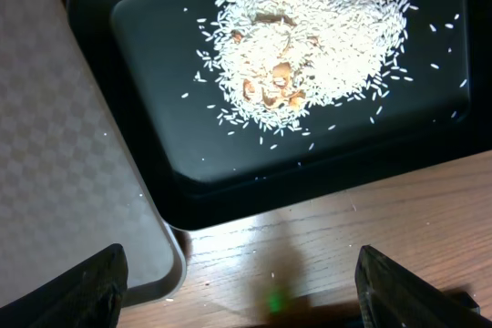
Measured sideways from the fingers, the position of the rice at pixel [330, 40] is 67 mm to the right.
The z-distance from the camera to the rice at pixel [330, 40] is 217 mm.
